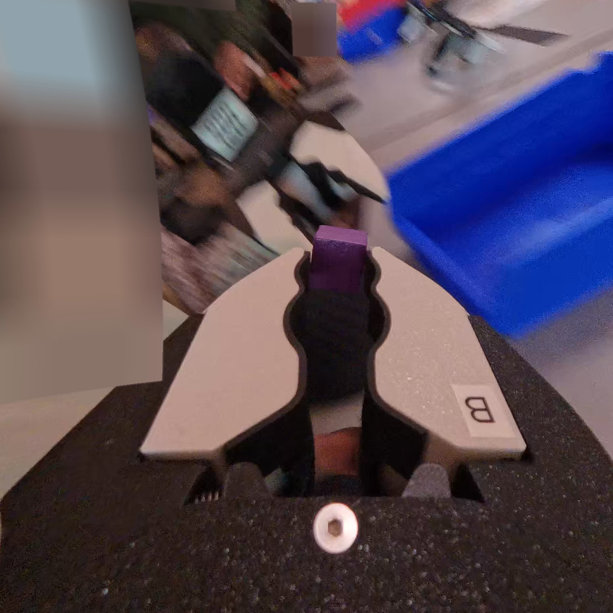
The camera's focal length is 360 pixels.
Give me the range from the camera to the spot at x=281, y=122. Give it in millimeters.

255 mm.

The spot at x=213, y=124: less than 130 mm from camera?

No.

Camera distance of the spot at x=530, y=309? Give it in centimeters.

28.2 cm.

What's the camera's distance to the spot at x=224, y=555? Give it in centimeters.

5.2 cm.

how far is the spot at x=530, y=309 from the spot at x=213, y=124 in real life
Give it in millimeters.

282 mm.

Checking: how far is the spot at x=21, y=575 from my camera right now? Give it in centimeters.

5.6 cm.

